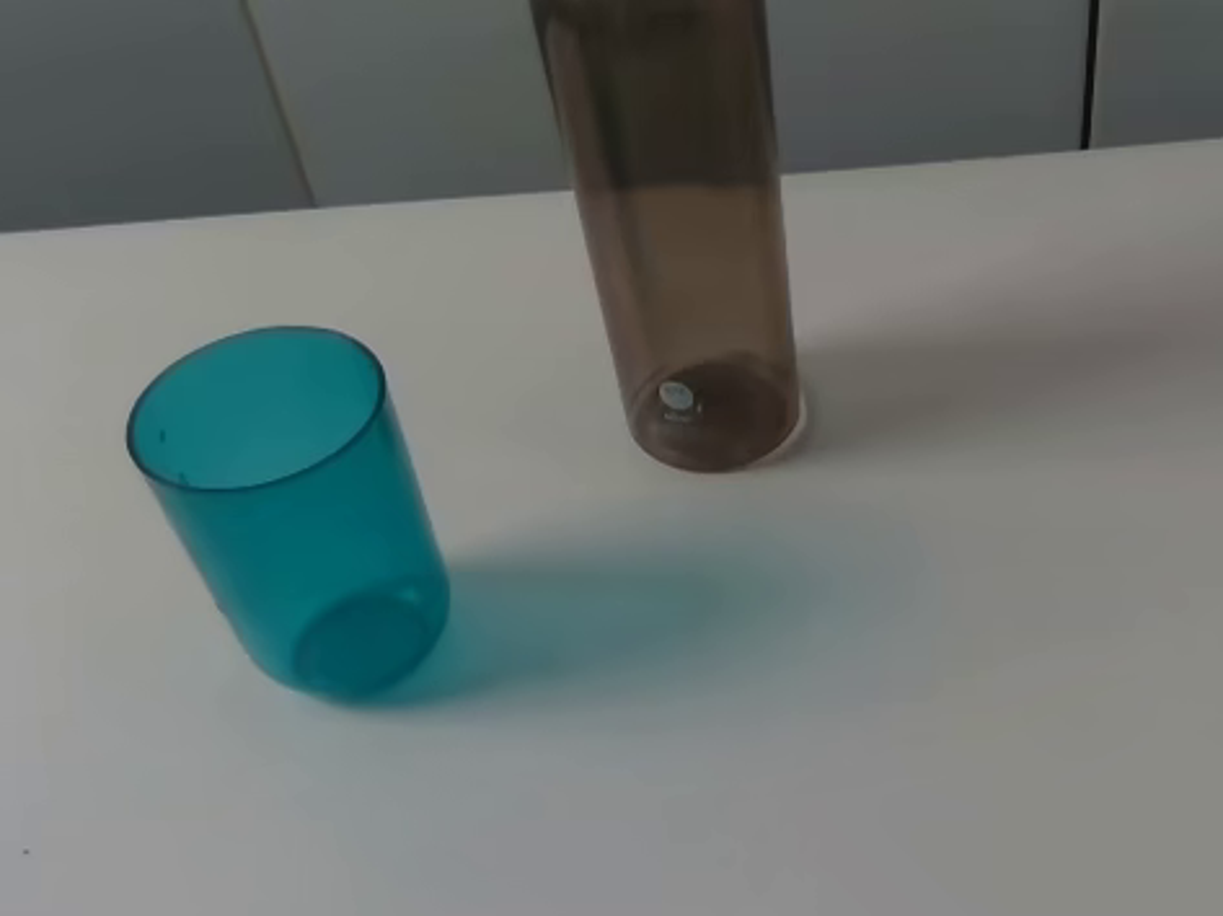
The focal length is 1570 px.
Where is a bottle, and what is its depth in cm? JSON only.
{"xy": [658, 76], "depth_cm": 43.1}
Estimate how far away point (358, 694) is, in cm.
48.3
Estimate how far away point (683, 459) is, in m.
0.546
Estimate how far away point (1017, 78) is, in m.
0.794
